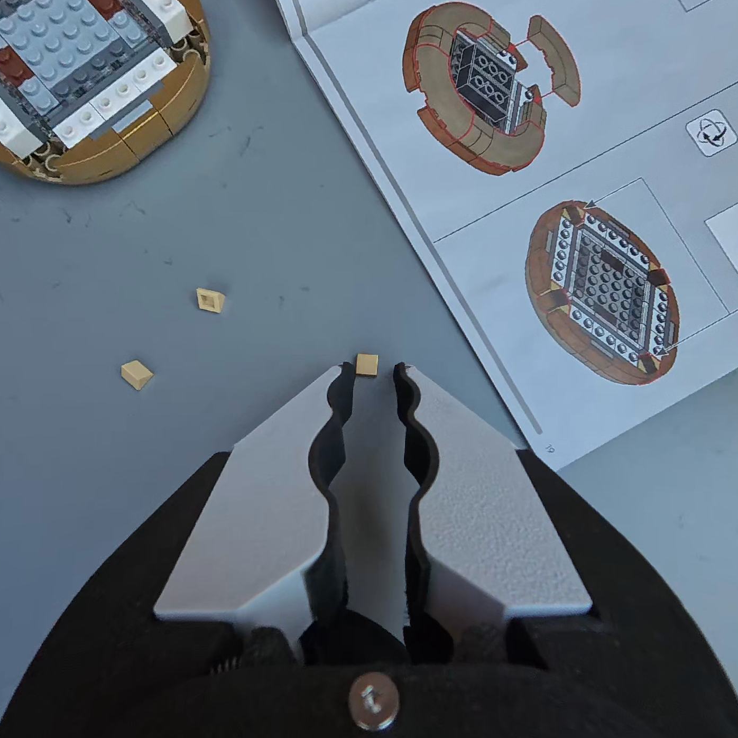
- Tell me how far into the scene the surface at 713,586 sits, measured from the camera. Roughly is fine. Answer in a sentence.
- The depth of the surface at 713,586 is 14 cm.
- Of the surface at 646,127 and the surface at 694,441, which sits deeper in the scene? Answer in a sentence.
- Looking at the surface at 646,127 and the surface at 694,441, the one further back is the surface at 646,127.
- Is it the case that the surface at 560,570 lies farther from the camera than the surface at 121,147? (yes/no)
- No.
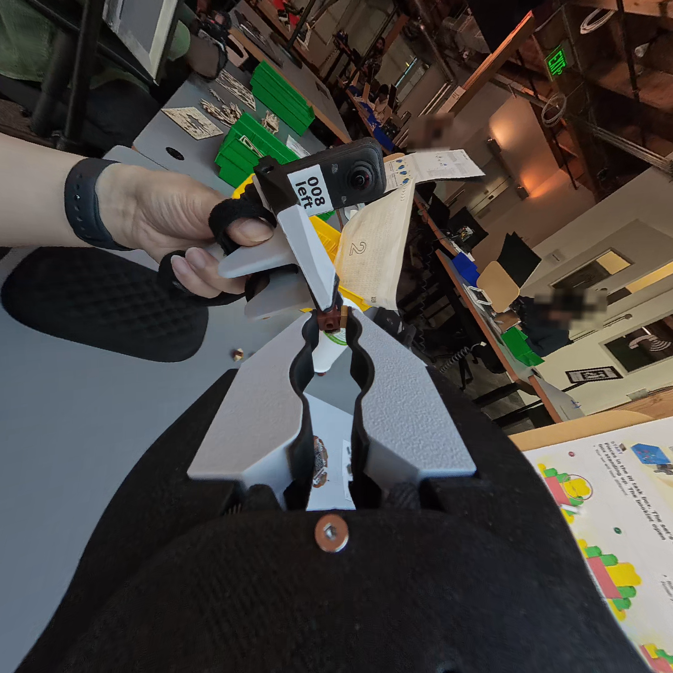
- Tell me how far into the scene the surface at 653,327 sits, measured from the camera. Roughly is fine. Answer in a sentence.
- The depth of the surface at 653,327 is 336 cm.
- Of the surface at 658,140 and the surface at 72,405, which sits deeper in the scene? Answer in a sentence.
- Looking at the surface at 658,140 and the surface at 72,405, the one further back is the surface at 658,140.
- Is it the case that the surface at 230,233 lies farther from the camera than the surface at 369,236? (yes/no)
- No.
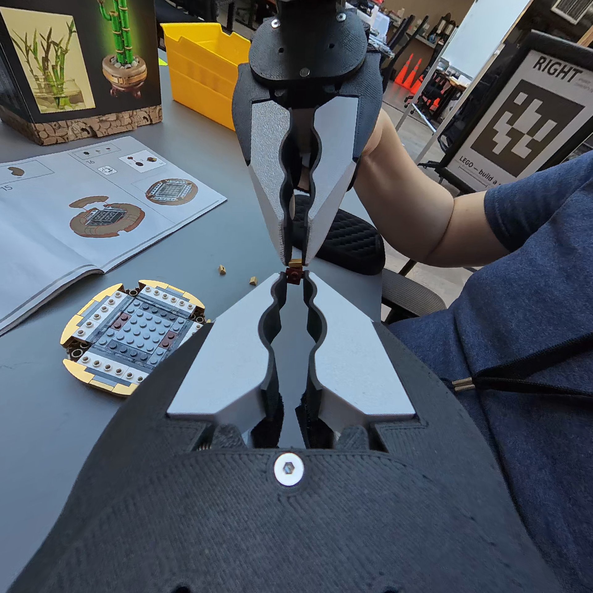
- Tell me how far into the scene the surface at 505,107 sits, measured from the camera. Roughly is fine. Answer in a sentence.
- The depth of the surface at 505,107 is 61 cm.
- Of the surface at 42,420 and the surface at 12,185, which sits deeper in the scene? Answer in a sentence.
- Looking at the surface at 42,420 and the surface at 12,185, the one further back is the surface at 12,185.
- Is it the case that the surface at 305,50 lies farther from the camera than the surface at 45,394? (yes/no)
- No.
